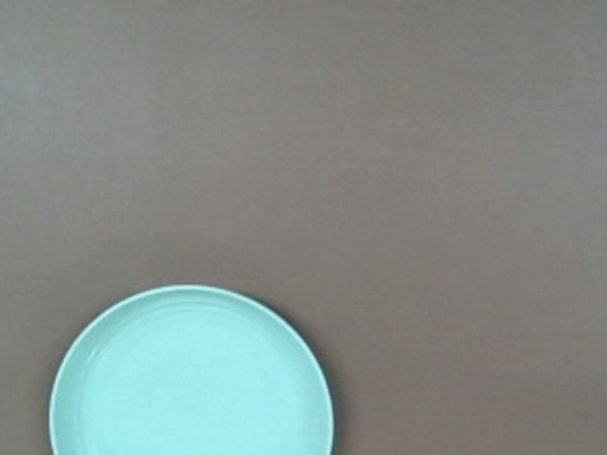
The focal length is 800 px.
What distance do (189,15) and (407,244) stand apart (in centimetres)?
21.7

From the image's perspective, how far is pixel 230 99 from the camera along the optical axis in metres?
0.562

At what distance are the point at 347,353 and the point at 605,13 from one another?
293 millimetres

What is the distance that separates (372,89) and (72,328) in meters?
0.272

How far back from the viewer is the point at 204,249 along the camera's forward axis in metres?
0.567

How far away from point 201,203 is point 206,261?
0.040m

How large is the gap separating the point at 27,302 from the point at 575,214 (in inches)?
15.51

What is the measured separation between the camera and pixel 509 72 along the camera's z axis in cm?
55.2

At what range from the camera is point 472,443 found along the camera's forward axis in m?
0.560

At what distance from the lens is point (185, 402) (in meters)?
0.564

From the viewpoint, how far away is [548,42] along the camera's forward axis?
55.0 cm

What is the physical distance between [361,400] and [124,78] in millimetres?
281

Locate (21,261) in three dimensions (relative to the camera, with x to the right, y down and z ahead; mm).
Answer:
(-201, 25, 574)

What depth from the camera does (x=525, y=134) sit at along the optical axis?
0.552m

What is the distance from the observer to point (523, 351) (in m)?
0.556

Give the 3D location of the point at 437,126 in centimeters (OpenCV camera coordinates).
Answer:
(9.3, -6.9, 55.5)

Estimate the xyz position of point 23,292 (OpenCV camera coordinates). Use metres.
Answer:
(-0.201, 0.047, 0.575)

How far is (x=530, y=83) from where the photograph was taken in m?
0.551
